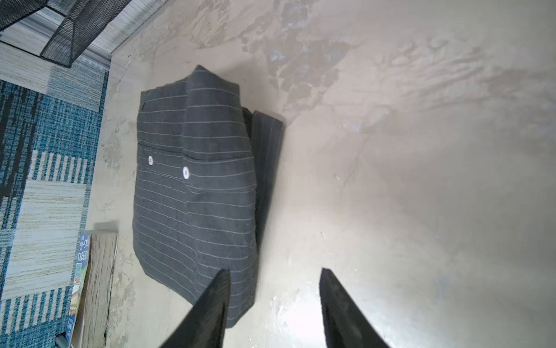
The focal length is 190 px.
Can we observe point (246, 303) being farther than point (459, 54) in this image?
Yes

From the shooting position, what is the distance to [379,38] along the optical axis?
0.186m

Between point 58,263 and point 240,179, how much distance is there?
2.197 ft

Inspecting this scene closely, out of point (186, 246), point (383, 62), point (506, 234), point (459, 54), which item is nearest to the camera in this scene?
point (506, 234)

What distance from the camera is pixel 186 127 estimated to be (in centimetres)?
17.6

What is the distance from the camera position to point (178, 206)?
0.231 meters

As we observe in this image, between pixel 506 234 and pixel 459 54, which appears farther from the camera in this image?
pixel 459 54

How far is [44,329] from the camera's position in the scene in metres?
0.480

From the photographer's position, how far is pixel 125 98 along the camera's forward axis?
1.570 ft

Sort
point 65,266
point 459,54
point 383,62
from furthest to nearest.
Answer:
1. point 65,266
2. point 383,62
3. point 459,54

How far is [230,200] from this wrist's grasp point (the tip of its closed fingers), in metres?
0.094

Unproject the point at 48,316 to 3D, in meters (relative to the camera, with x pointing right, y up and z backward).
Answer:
(-0.568, -0.338, -0.487)

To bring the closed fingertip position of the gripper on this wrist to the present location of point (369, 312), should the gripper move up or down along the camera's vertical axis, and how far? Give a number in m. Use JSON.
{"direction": "down", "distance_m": 0.057}

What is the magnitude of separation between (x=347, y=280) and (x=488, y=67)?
0.188 meters

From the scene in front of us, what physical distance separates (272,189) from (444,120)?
0.162m

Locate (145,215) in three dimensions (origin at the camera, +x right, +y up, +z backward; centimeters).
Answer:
(-18.0, -5.7, -27.2)

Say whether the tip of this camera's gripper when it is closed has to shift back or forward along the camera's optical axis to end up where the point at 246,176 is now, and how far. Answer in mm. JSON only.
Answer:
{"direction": "forward", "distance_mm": 79}

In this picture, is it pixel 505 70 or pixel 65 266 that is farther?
pixel 65 266

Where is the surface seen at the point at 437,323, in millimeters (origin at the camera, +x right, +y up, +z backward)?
(116, -101, -138)

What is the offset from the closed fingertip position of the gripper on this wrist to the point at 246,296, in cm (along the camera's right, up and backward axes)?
(-2.8, -6.8, -10.4)

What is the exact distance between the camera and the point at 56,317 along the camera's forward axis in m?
0.499

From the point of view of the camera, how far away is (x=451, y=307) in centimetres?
13.6

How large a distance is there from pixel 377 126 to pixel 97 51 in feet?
2.670

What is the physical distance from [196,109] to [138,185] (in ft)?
0.625

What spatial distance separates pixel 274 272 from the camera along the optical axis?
209 mm

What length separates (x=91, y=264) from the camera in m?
0.361
